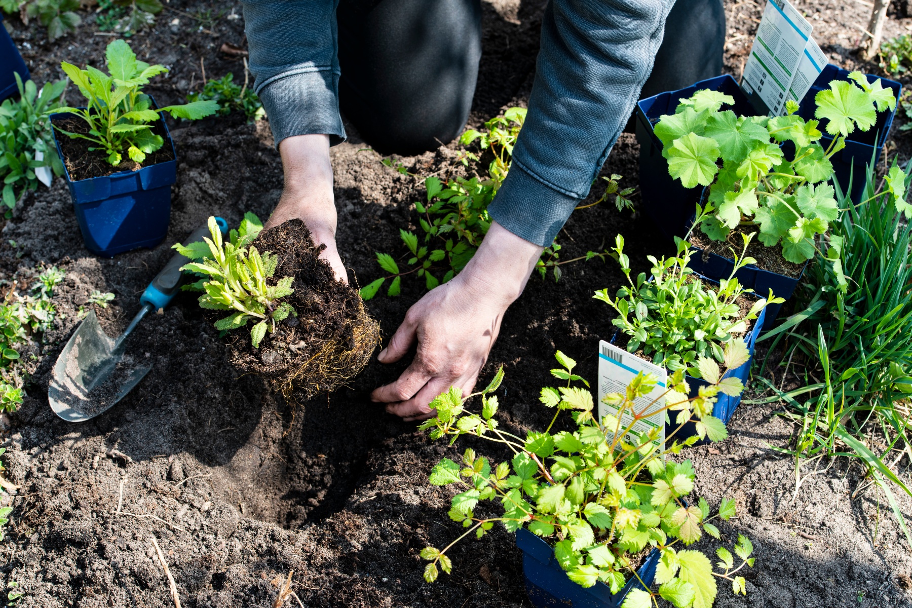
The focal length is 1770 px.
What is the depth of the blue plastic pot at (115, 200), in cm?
188.7
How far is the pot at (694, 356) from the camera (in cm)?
168.7
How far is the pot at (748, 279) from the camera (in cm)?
176.4
